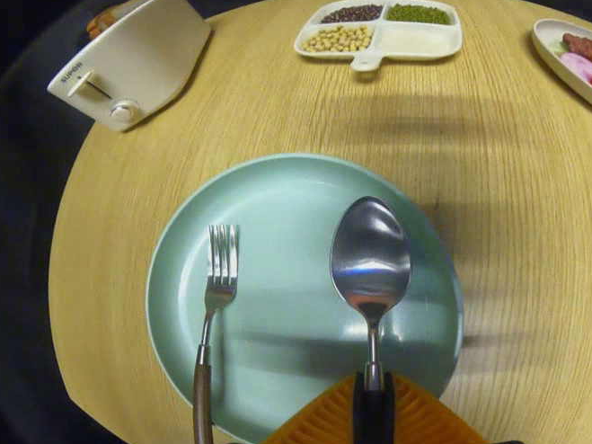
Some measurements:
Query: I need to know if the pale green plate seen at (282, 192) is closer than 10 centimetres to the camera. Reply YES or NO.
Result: NO
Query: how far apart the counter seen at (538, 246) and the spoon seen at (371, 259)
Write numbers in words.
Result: twelve centimetres
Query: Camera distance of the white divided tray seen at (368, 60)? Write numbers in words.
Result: twenty-one centimetres
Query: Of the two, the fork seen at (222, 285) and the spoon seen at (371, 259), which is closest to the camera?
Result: the spoon
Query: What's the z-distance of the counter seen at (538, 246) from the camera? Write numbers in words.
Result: fourteen centimetres
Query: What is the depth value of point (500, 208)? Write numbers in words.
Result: sixteen centimetres
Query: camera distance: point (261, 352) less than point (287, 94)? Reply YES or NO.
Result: YES
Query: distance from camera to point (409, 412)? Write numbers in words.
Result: eight centimetres
